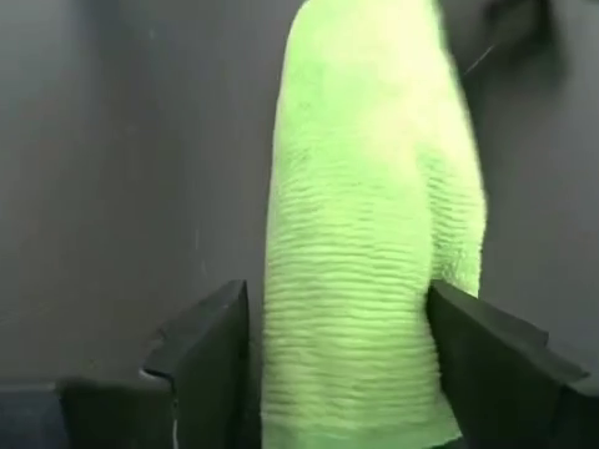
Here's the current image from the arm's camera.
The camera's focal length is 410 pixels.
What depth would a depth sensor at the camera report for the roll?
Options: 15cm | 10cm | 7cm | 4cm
10cm
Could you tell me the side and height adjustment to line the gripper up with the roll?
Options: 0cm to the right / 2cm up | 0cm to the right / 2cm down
0cm to the right / 2cm up
